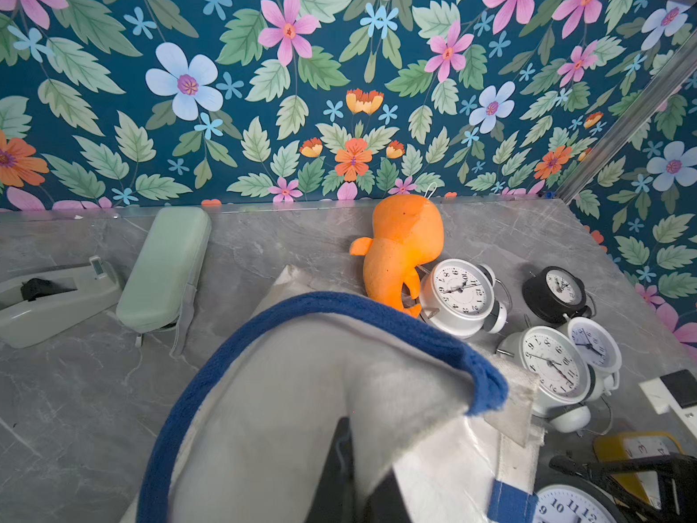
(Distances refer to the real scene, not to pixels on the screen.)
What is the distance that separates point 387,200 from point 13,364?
1.649 ft

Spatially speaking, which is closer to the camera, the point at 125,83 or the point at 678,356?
the point at 125,83

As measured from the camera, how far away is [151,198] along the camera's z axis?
0.51 m

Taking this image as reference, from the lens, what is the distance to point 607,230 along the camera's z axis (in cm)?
65.3

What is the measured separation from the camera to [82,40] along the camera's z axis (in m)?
0.35

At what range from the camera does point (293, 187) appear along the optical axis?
1.824 feet

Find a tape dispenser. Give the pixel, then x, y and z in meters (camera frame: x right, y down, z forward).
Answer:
[44,298], at (-0.342, 0.039, 0.353)

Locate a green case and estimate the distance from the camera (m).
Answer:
(164, 268), 0.396 m

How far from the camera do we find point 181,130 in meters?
0.44

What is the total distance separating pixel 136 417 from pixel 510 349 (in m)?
0.48

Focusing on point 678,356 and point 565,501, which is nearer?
point 565,501

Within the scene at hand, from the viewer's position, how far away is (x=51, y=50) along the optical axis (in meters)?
0.35

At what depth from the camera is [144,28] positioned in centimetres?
35.1

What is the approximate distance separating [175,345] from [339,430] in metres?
0.36

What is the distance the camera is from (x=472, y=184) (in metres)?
0.66

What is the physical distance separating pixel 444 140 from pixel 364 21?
245 millimetres

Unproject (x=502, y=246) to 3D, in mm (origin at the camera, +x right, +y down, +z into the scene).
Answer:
(323, -29, 599)

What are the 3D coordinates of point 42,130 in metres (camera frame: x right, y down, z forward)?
(-0.396, -0.159, 0.407)

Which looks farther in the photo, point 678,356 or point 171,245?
point 678,356
